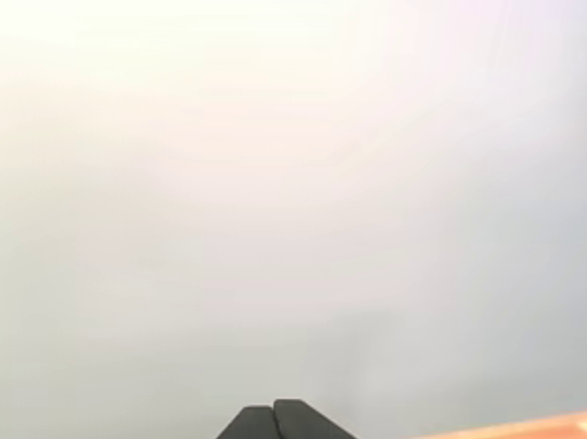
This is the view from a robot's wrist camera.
What's the distance from my viewpoint to the spot at pixel [550, 176]?
[A] 2.073 meters [B] 0.838 meters [C] 1.318 meters
Answer: C
What's the distance from my viewpoint to the spot at pixel [576, 134]?
[A] 0.646 meters [B] 1.324 meters
Answer: B
What's the distance from my viewpoint to the spot at pixel [20, 378]?
[A] 0.542 meters [B] 0.979 meters [C] 0.300 meters [D] 0.166 meters
Answer: B
What's the distance from my viewpoint to the spot at pixel [284, 220]?
[A] 1.115 meters [B] 1.975 meters
Answer: A
What's the distance from my viewpoint to the spot at pixel [202, 352]?
[A] 1.834 meters [B] 1.098 meters
Answer: B
What's the distance from my viewpoint to the spot at pixel [392, 192]?
[A] 0.269 meters [B] 2.498 meters [C] 1.188 meters [D] 0.565 meters
Answer: C
The spot at pixel [532, 154]: less than 0.7 meters from camera?
[A] Yes [B] No
Answer: B
Report the point-to-point distance between the spot at pixel [532, 154] and the spot at pixel [284, 220].
[A] 0.838 meters [B] 0.224 meters [C] 0.433 meters [D] 0.116 meters
Answer: C
